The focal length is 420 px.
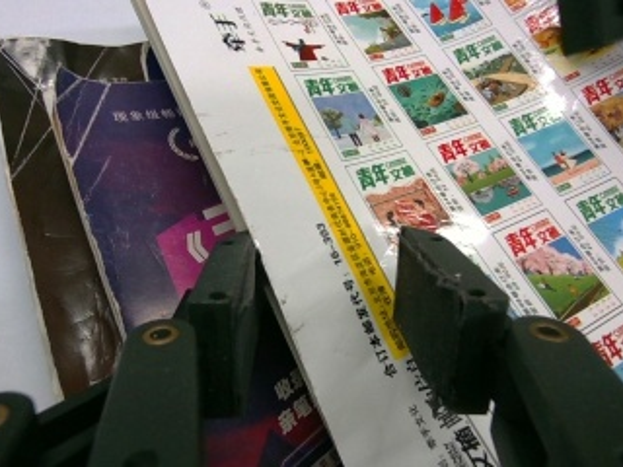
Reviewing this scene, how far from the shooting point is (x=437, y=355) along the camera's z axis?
0.257ft

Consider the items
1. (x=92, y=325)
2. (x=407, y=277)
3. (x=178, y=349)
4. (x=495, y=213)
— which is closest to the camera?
(x=178, y=349)

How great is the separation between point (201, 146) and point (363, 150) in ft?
0.172

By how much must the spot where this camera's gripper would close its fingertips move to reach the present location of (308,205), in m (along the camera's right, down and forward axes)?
(-0.006, -0.016, 0.009)

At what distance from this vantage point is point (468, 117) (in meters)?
0.160

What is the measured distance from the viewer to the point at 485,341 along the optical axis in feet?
0.232

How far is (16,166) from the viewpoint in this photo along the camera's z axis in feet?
0.439

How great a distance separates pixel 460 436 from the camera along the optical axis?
0.093 metres

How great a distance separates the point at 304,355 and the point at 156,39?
0.351ft

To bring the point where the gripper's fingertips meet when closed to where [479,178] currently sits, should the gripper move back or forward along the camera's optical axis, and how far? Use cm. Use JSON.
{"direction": "forward", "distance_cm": 3.6}

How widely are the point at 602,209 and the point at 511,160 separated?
3.8 centimetres

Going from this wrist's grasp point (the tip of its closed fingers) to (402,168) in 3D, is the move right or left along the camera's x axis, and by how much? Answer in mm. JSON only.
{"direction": "right", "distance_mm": 25}

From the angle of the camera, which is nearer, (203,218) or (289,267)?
(289,267)

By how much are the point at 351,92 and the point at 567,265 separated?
94mm

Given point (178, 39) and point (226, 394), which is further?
point (178, 39)

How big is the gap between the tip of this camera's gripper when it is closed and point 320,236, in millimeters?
9

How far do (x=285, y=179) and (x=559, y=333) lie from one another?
0.079 meters

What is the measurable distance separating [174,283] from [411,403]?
0.225 feet

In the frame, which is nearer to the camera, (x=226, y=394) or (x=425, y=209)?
(x=226, y=394)

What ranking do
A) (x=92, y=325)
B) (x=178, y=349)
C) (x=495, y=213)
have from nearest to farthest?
1. (x=178, y=349)
2. (x=92, y=325)
3. (x=495, y=213)

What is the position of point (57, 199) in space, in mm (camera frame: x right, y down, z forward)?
(-84, -11, 135)

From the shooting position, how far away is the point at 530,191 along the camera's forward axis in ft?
0.504

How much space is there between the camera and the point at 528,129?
0.166m

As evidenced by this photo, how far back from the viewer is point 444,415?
9.4 centimetres

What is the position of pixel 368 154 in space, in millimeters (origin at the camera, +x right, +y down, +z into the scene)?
(19, -26, 139)

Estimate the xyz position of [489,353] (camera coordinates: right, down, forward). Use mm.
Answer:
(30, 20, 71)

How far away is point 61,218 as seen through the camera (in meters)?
0.132
